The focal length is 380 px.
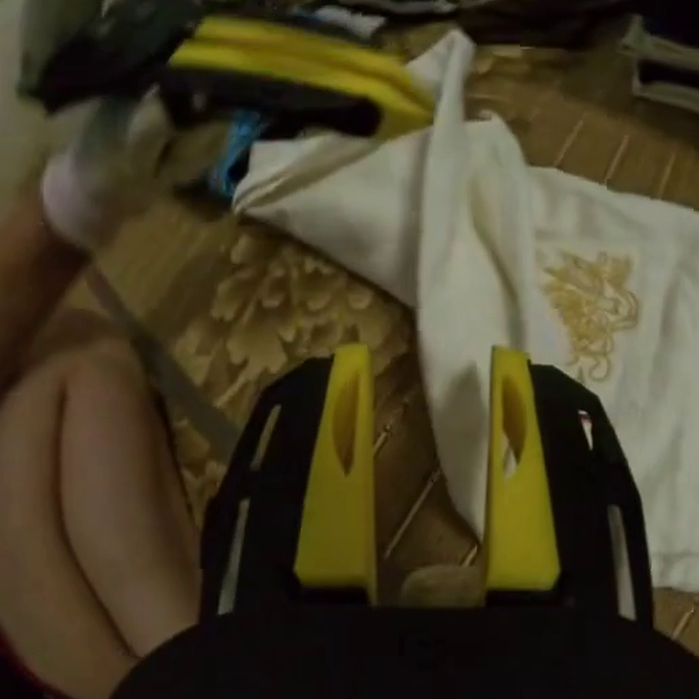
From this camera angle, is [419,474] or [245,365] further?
[245,365]

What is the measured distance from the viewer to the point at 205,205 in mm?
596

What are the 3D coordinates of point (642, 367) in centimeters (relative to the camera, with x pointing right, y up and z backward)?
(21.4, -1.2, -22.5)

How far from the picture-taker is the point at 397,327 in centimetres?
36.2

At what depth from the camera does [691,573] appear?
0.164 meters

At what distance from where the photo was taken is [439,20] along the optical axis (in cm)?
55.1

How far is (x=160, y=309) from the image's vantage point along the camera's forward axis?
21.71 inches

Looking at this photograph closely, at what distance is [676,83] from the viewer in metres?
0.273

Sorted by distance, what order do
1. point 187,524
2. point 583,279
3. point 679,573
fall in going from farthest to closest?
1. point 187,524
2. point 583,279
3. point 679,573

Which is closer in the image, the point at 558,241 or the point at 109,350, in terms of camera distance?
the point at 558,241

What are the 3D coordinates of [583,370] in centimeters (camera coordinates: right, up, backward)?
(17.4, -1.5, -25.0)

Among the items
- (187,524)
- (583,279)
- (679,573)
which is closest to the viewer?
(679,573)

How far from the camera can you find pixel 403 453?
316 millimetres

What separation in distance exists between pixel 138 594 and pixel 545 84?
0.745 m

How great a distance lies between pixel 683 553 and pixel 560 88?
1.764 feet

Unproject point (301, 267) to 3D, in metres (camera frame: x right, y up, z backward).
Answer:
(-0.058, 0.096, -0.448)

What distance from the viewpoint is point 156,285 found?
0.580 meters

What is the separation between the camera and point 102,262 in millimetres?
713

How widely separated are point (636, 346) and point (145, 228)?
2.565 ft

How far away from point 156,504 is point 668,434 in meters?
0.451

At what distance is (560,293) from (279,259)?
0.329 metres

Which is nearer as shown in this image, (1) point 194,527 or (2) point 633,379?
(2) point 633,379

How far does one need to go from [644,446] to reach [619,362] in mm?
67
